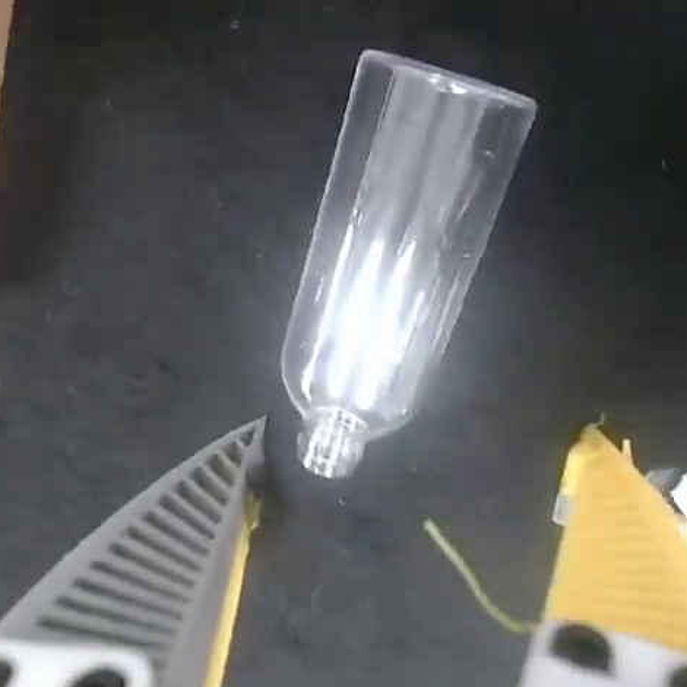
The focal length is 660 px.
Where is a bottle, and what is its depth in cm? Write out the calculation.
Pixel: (401, 250)
Edge pixels: (322, 475), (451, 73)
Size in pixels = √((451 - 322)² + (475 - 73)²) = 422 px
Real size ≈ 11.6 cm
Distance from the camera = focal length · real size / size in pixels = 660 · 11.6 / 422 = 18.1 cm
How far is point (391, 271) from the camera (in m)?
0.17
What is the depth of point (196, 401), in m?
0.22
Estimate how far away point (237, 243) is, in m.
0.20
